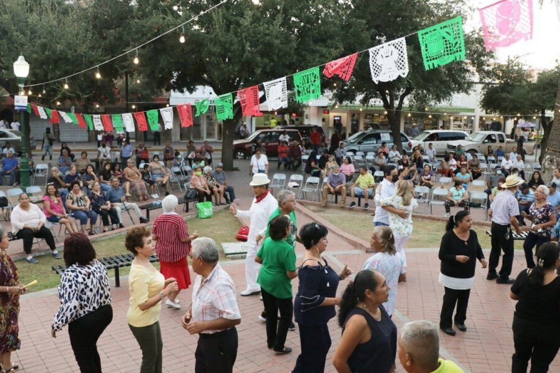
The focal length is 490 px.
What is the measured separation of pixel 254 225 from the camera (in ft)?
22.0

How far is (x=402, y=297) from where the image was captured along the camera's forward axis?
23.9ft

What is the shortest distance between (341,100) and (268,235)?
20.5 meters

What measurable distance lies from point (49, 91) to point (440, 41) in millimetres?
16687

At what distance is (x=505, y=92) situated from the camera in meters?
30.0

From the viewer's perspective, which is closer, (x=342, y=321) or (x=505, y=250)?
(x=342, y=321)

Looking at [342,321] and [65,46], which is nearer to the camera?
[342,321]

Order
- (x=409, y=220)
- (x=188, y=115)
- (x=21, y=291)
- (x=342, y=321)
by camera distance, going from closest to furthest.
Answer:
(x=342, y=321) < (x=21, y=291) < (x=409, y=220) < (x=188, y=115)

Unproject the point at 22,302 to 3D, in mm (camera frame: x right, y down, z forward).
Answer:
(-3698, 1670, 7066)

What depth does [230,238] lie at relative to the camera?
10.8m

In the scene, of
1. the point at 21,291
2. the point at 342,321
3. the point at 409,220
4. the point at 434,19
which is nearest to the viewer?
the point at 342,321

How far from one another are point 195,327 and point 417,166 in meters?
16.6

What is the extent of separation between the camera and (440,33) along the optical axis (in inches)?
362

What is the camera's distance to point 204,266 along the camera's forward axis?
361cm

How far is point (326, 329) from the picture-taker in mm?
4401

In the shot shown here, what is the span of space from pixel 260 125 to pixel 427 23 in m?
24.5

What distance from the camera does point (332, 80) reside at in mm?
21333

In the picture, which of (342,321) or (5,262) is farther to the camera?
(5,262)

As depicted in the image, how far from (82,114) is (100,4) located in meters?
5.55

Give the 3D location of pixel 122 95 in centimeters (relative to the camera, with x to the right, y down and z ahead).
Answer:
(-1152, -663, 3591)

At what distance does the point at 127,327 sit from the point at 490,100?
30059 millimetres

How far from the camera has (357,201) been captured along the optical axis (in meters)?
15.1

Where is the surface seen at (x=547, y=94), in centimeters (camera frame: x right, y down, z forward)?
(1574, -540, 2865)
